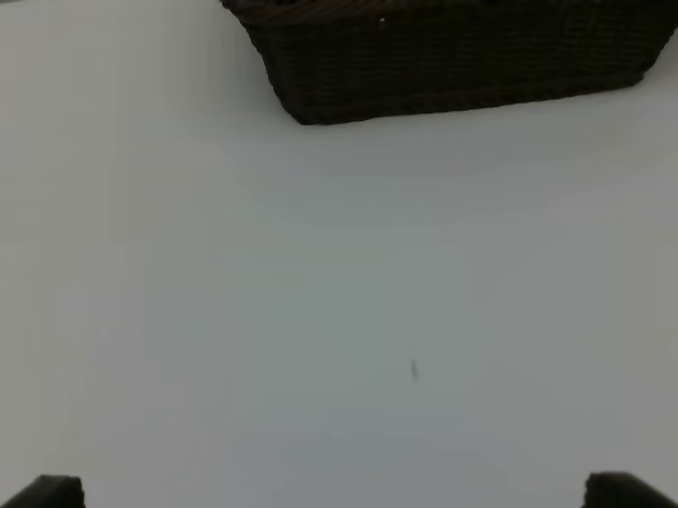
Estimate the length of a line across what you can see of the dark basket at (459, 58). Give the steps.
Physical size ≈ 24.0 cm
Edges: (263, 62), (654, 62)
Apparent size = 654 − 263 = 391 px
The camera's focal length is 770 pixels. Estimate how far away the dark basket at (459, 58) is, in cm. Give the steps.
Depth = focal length × physical size / apparent size = 770 × 24.0 / 391 = 47.3 cm
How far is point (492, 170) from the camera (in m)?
0.472
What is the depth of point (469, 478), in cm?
36.3
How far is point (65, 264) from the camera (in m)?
0.452
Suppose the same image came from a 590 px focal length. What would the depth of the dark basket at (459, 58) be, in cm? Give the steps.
Depth = focal length × physical size / apparent size = 590 × 24.0 / 391 = 36.2 cm
